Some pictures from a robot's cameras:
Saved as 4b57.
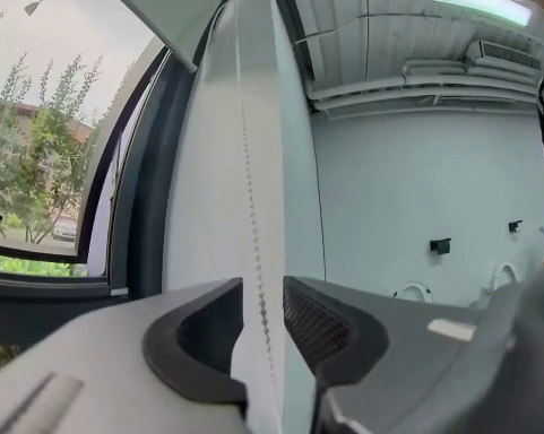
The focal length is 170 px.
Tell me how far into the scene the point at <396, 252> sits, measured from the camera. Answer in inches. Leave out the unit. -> 50.9
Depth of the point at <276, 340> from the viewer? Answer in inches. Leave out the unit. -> 7.5
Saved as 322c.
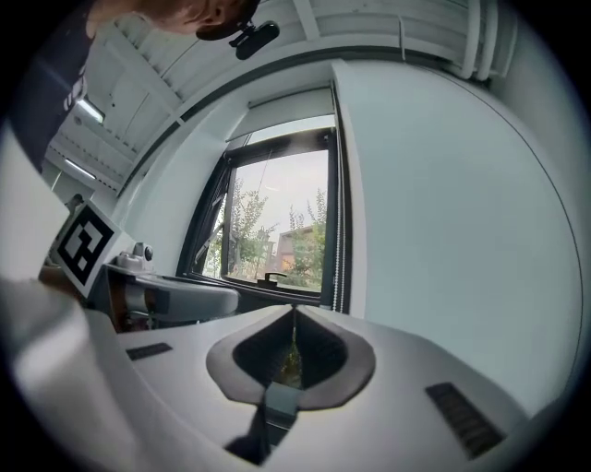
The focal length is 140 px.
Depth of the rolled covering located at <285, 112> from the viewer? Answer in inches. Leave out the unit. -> 28.6
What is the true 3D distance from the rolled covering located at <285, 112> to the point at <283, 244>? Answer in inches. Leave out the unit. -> 33.8
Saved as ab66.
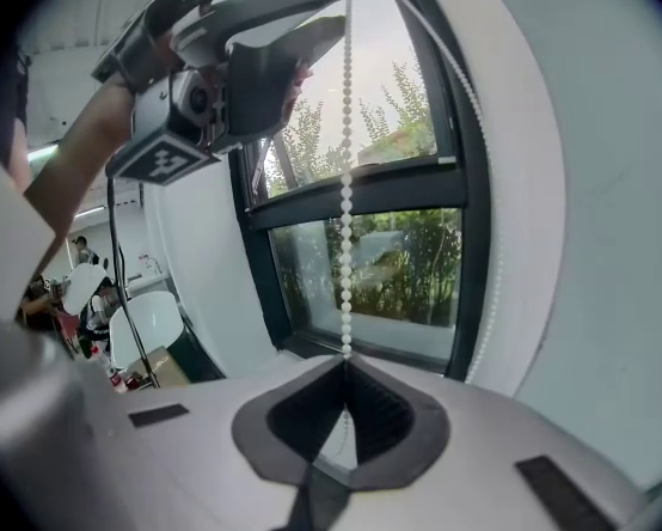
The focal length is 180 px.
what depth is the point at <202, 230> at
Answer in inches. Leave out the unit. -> 23.0
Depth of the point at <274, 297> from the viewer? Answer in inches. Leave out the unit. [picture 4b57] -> 7.8
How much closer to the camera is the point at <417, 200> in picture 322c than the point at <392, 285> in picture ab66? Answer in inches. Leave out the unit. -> 19.3
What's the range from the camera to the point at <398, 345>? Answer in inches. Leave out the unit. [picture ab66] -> 26.1
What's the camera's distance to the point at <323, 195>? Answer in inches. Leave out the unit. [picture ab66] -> 17.6
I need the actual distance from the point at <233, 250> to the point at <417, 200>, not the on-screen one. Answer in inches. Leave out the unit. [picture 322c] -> 33.0
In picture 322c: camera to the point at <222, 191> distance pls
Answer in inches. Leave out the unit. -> 31.6
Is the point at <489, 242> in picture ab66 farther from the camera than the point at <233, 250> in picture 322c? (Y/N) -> N.
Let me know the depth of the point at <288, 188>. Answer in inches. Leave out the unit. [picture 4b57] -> 8.9
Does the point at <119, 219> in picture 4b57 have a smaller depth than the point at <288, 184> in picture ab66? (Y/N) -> Y.
